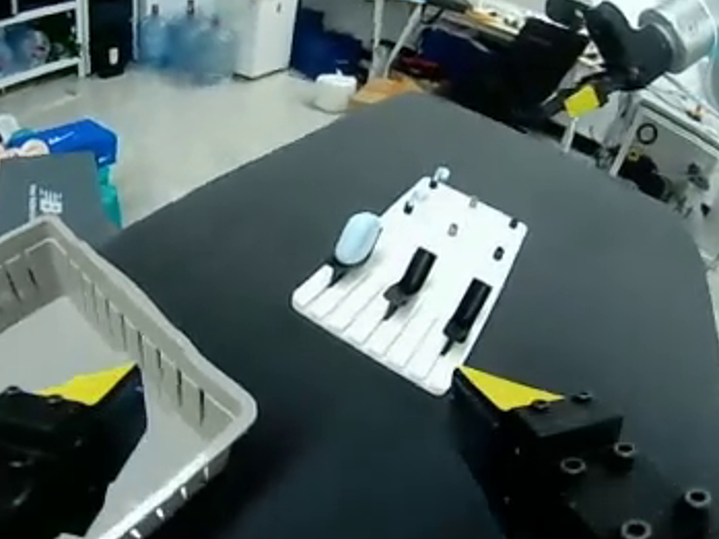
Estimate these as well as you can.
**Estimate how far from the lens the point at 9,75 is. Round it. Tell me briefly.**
2.02 m, roughly.

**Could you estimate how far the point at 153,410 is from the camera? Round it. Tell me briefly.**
About 0.28 m.

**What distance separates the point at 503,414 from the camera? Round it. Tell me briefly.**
I'd say 0.09 m.

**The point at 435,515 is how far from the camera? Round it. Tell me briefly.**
0.27 m.

